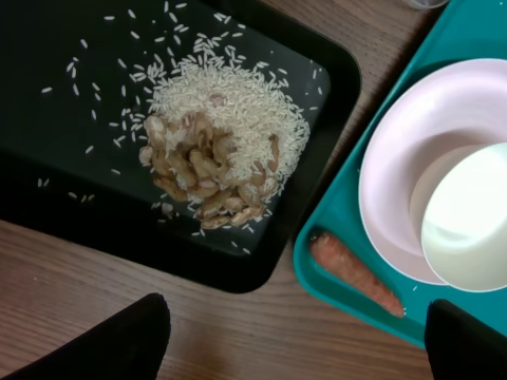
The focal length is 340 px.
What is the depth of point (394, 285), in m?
0.316
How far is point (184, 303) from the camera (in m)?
0.292
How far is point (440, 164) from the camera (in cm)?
26.6
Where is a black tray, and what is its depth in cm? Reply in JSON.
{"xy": [29, 131], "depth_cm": 23.4}
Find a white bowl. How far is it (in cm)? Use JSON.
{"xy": [499, 206], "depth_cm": 29.4}
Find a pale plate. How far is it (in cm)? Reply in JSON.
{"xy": [484, 101], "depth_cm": 26.8}
